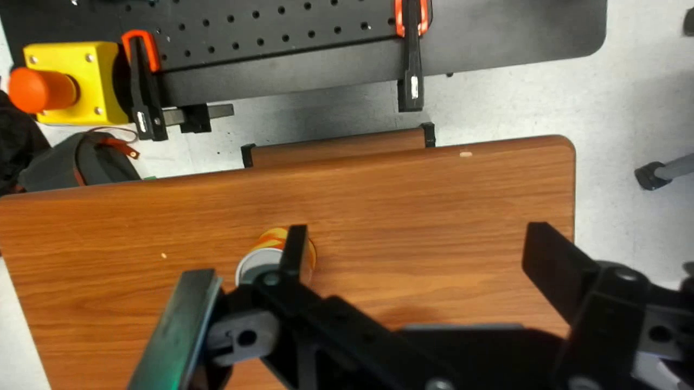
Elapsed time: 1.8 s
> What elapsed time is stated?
The stated elapsed time is 1.8 s.
> Compute the depth of the surface at 32,300 in camera coordinates. In cm, please. Leave out the unit.
45.3
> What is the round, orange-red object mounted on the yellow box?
A push button.
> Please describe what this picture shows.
A black robotic gripper is positioned above a wood-grain tabletop with a can on it, while a black perforated surface with clamps and a yellow box bearing an orange-red button appear beyond it.
> Distance, the surface at 8,323 to the surface at 190,52, in cm? Leave out the unit.
179.0
> Judging from the image, how far is the surface at 32,304 from the can near 269,239, in cm? Leave out the unit.
31.1
> Distance from camera to the can near 269,239: does it exceed 20 cm? Answer yes or no.
yes
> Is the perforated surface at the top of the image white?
No, the perforated surface is black.
